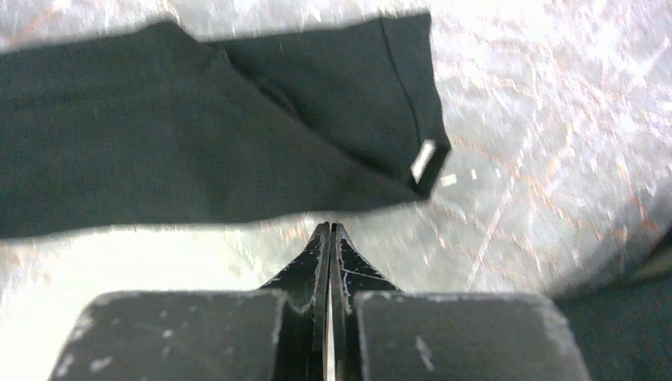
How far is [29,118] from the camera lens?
0.14 m

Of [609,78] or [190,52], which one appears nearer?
[190,52]

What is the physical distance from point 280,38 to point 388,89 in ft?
0.17

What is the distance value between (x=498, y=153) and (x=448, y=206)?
3.6 cm

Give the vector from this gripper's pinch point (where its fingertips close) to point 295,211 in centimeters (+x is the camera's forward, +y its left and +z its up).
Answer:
(0.3, 1.6, 0.8)

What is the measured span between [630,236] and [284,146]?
0.617 feet

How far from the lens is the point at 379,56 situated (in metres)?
0.15

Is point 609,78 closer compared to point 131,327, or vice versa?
point 131,327

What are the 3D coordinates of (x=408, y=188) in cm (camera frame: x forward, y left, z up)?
(15.4, -3.3, 0.1)

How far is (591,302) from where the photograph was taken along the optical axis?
165 millimetres

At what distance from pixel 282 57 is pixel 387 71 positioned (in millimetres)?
46

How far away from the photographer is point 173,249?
0.505 ft

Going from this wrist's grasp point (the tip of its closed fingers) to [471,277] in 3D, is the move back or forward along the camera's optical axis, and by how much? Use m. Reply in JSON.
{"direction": "forward", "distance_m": 0.023}

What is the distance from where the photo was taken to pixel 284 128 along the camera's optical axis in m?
0.14

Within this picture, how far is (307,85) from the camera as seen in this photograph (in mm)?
148

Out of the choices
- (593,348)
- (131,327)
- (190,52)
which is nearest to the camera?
(131,327)

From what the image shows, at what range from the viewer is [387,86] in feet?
0.49

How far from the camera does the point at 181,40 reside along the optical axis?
0.455ft

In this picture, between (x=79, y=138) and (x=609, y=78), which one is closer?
(x=79, y=138)

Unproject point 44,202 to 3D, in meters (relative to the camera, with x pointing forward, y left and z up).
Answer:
(0.140, 0.120, -0.004)

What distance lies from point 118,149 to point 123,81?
0.092 ft

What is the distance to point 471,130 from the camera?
0.17 meters

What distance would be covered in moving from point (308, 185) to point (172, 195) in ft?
0.19

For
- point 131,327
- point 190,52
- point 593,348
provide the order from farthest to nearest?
point 593,348 → point 190,52 → point 131,327

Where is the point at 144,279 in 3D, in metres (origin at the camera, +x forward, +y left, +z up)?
(0.154, 0.086, -0.040)

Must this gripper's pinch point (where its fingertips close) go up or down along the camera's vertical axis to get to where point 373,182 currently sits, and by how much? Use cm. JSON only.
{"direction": "up", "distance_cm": 2.1}

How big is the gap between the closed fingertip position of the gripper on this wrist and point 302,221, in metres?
0.02
